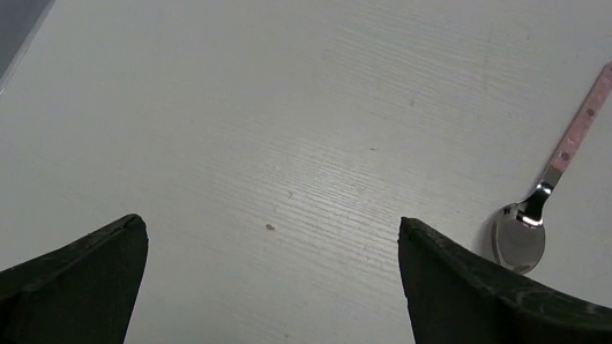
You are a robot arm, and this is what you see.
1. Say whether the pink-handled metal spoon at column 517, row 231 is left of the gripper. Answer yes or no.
no
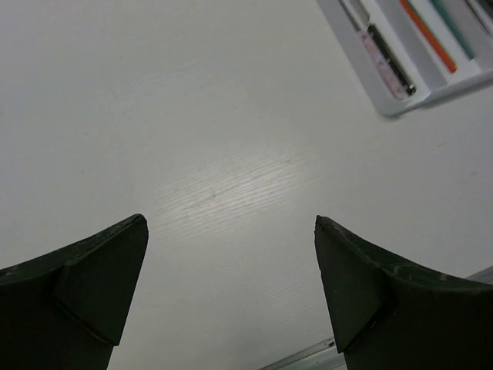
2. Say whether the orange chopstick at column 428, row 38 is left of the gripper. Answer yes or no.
no
